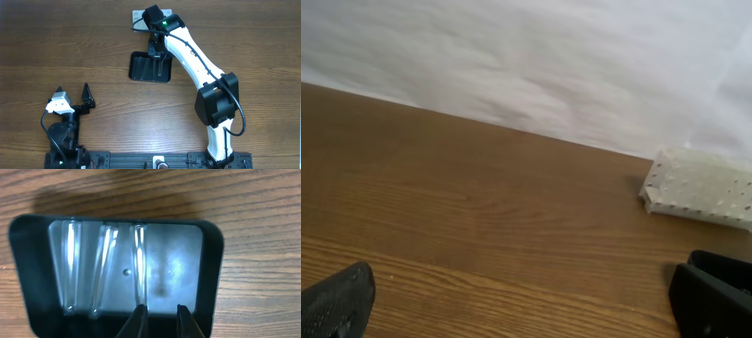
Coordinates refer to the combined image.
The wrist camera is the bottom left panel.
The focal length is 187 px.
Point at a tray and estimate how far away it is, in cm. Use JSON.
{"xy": [211, 269], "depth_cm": 18.4}
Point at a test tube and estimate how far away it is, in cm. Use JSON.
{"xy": [140, 263], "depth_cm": 20.6}
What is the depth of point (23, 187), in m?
0.187
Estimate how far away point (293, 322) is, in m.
0.229
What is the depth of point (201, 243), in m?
0.199
